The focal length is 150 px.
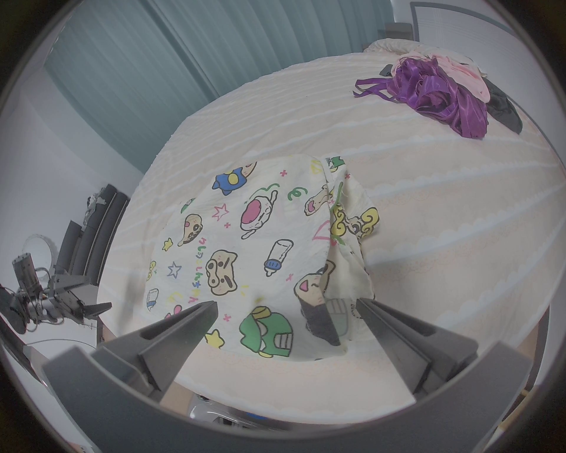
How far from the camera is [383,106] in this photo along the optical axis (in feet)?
0.75

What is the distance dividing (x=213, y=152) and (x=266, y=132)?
15.9cm

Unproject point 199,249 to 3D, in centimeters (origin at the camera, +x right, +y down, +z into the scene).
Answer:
(-10.0, 2.6, 16.9)

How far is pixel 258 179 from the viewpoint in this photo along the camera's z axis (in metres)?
0.17

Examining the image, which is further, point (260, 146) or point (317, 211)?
point (260, 146)

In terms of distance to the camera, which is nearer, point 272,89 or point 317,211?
point 317,211

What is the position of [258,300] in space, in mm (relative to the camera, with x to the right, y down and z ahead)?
(-21, 64, 124)

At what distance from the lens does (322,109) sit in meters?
0.28

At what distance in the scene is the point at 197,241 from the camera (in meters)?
0.18

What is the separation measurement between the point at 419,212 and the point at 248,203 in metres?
0.19

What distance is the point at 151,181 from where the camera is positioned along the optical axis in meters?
0.51

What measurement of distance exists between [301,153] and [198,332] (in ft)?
0.83

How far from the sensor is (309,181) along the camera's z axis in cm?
16.5

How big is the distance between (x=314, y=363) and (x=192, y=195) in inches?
13.57

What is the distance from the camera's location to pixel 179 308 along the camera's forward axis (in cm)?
13.3

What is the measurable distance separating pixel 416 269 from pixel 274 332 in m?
0.14

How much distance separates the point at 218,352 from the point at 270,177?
0.21 metres

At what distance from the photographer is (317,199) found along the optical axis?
0.15 m

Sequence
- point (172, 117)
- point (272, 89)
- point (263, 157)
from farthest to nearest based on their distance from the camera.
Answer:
1. point (172, 117)
2. point (272, 89)
3. point (263, 157)

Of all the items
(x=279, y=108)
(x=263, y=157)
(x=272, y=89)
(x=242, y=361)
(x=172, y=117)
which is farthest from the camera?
(x=172, y=117)

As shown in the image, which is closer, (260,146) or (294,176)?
(294,176)

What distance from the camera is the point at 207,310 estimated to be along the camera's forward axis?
0.08m

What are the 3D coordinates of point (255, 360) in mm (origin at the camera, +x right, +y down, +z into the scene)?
(-28, 133, 122)
